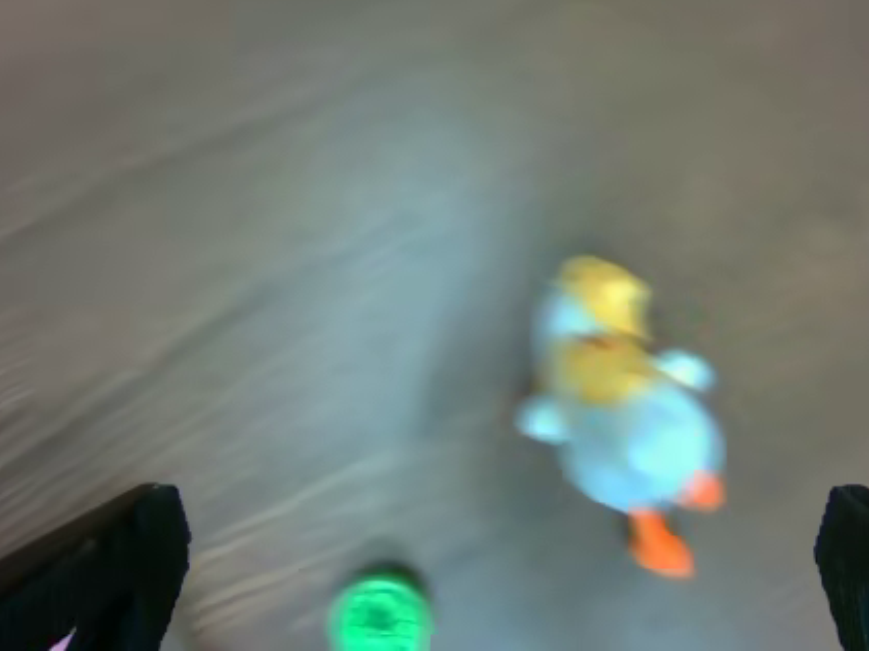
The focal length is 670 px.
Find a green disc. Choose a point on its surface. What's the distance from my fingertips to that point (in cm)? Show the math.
Where the fingertips would meet: pixel (488, 523), depth ≈ 9.5 cm
Green disc: pixel (379, 621), depth ≈ 36.6 cm
Ahead = object depth − fingertip depth = 36.6 − 9.5 = 27.1 cm
Right of the fingertips ≈ -6.1 cm
Down from the fingertips ≈ 15.4 cm
Distance = √(ahead² + right² + down²) = √(27.1² + (-6.1)² + 15.4²) = 31.8 cm
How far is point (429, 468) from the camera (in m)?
0.394
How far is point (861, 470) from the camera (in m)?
0.401
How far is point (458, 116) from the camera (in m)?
0.404
